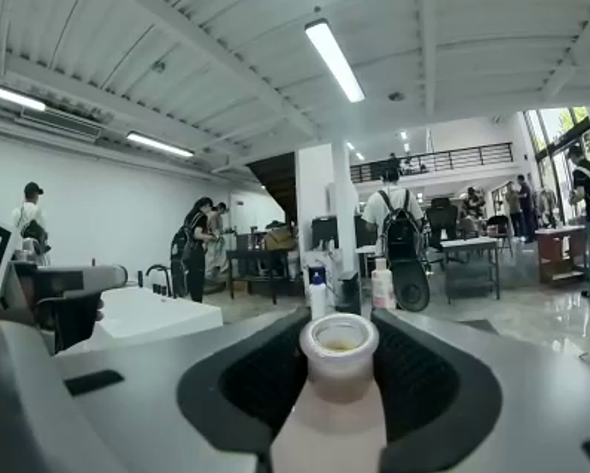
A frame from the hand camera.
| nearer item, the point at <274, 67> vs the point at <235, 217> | point at <274, 67> |
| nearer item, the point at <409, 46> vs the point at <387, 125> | point at <409, 46> |
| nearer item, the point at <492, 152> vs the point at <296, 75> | point at <296, 75> |
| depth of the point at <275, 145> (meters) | 4.48 |
